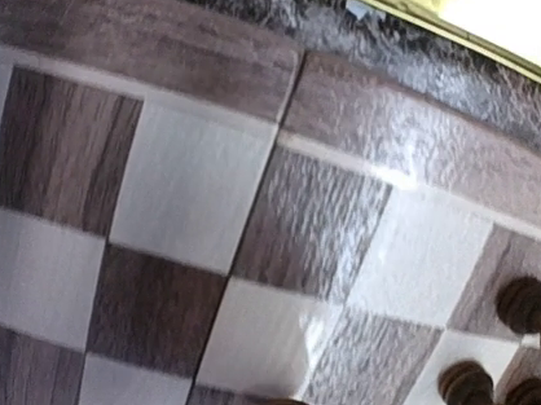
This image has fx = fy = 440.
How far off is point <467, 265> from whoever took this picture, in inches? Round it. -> 4 inches
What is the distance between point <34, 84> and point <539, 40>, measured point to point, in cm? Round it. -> 13 centimeters
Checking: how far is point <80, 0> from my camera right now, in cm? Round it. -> 8 centimeters
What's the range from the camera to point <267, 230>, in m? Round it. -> 0.09 meters
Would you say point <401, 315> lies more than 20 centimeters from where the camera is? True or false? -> false
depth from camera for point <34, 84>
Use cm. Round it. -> 8 centimeters
